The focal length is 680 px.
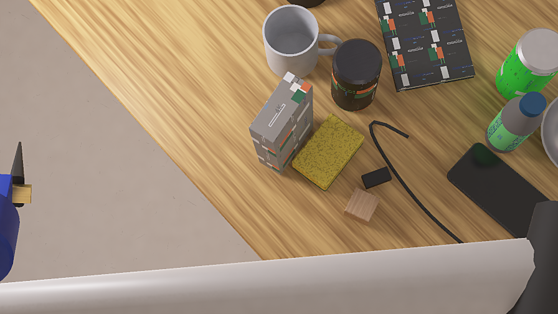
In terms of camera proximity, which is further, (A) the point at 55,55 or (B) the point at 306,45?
(A) the point at 55,55

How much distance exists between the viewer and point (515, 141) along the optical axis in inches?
36.16

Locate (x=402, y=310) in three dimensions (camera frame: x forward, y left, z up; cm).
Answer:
(36.9, -6.7, -8.3)

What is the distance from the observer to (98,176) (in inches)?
76.35

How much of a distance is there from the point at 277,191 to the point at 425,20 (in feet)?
1.125

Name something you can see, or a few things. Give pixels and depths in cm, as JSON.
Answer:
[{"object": "can", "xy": [355, 74], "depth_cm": 89.4}, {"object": "block", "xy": [376, 177], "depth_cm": 97.0}, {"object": "sponge", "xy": [327, 152], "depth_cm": 96.3}, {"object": "bottle", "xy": [515, 122], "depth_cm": 87.3}]

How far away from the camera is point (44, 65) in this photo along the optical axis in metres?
2.036

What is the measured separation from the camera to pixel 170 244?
1.878 metres

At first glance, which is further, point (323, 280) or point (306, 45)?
point (306, 45)

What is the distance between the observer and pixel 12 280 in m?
1.876

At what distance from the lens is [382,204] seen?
972 mm

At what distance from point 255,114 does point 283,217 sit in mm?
161

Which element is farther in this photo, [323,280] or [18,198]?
[18,198]

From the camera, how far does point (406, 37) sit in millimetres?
1022

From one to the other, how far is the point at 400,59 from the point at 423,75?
0.043 meters

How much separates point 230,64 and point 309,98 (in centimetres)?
21.6

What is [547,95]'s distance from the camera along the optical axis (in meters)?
1.000

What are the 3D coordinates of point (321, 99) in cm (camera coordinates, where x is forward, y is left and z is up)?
(101.7, -6.3, 8.6)
